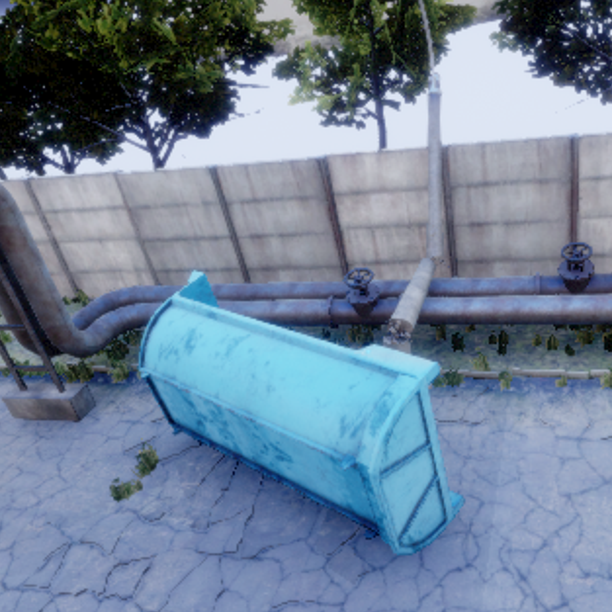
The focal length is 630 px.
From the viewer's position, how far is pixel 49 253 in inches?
787

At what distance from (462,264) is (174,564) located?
9.64m

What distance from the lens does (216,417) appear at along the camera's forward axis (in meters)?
10.5

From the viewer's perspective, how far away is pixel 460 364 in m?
13.0

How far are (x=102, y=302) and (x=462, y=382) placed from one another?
30.8 feet

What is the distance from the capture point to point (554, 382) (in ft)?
38.4

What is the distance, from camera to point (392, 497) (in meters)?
7.99

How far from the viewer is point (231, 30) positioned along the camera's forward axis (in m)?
19.0

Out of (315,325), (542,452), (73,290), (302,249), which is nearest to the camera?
(542,452)

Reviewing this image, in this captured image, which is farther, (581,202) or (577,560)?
(581,202)

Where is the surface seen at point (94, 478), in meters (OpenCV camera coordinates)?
(-3.83, 3.28, 12.17)

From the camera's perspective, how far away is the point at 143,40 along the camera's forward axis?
734 inches

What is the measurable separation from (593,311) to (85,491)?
10174mm

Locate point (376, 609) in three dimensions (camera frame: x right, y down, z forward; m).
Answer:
(0.98, 4.17, 8.17)

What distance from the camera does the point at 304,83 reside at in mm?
19705

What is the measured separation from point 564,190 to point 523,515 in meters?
7.93

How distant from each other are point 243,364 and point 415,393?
3080 millimetres

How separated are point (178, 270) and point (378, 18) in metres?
10.5

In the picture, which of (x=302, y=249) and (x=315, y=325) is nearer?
(x=315, y=325)

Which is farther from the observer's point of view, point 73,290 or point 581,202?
point 73,290

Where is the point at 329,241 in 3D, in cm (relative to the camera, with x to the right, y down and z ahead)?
(71, -158, 1641)

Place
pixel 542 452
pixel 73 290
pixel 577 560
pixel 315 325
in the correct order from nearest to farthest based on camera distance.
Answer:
pixel 577 560
pixel 542 452
pixel 315 325
pixel 73 290

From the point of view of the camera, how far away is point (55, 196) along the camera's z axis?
18.9 m
